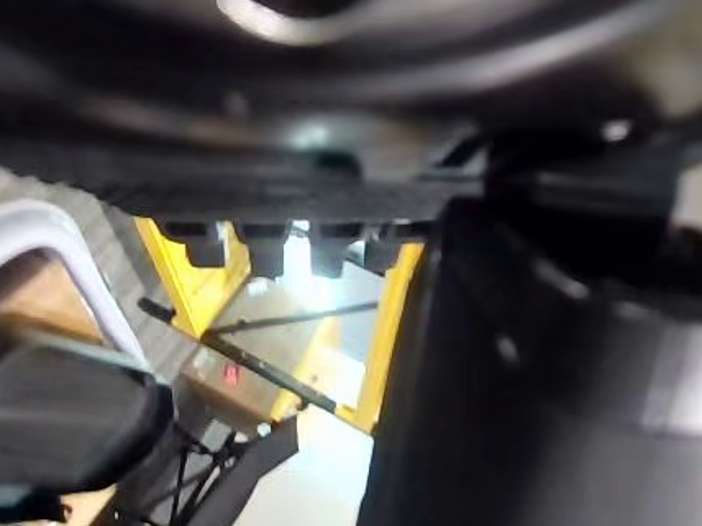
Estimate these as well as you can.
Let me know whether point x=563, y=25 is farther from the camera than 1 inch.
yes
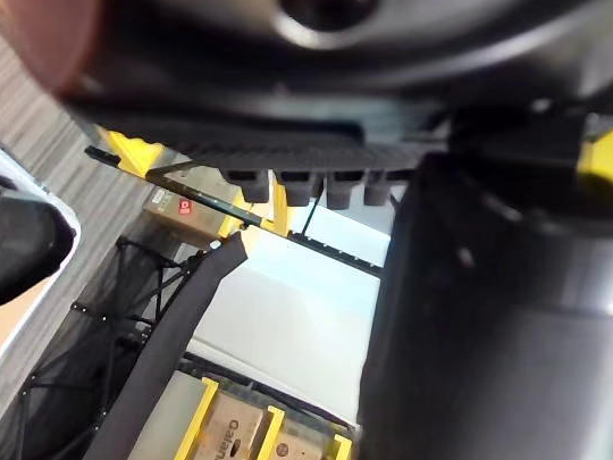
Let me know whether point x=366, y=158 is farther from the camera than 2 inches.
yes
